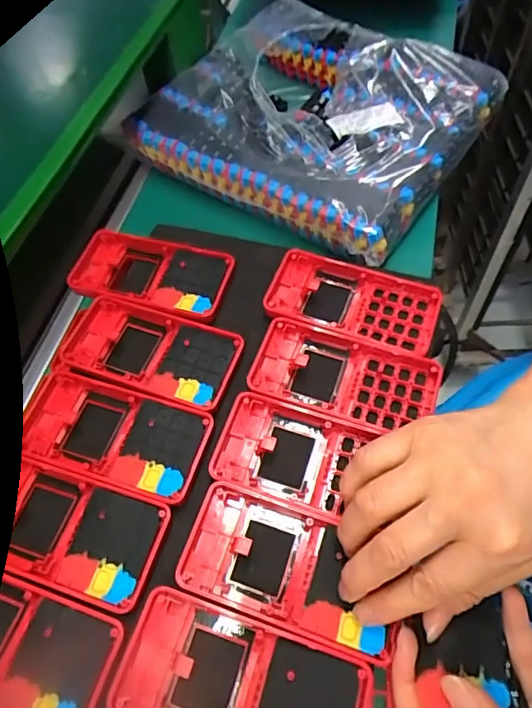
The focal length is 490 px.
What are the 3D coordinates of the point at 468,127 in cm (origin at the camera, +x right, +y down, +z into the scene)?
(19.4, -21.7, 47.1)

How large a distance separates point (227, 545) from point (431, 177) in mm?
355

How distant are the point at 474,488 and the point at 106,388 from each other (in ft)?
0.778

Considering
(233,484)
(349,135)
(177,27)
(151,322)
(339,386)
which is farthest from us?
(177,27)

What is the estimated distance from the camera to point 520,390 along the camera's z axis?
27.1 cm

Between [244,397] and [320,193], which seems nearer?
[244,397]

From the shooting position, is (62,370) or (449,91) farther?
(449,91)

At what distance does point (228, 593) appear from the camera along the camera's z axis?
27.7cm

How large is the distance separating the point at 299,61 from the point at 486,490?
1.769 feet

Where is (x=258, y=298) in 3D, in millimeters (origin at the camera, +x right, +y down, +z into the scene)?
(-5, -43, 384)

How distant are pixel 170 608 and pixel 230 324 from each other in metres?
0.189

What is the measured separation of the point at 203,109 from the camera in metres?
0.503

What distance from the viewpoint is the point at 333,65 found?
559mm

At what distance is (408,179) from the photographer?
432 millimetres

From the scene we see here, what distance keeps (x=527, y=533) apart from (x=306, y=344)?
7.35 inches

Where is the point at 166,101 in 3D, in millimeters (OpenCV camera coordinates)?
(-106, -268, 524)

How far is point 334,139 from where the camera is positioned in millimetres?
465

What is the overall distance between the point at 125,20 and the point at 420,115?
17.34 inches

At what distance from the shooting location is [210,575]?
10.96 inches

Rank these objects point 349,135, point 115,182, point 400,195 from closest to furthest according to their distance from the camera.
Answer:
point 400,195
point 349,135
point 115,182

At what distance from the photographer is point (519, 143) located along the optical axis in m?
0.851

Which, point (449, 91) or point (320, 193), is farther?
point (449, 91)

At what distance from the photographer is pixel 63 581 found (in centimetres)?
27.9
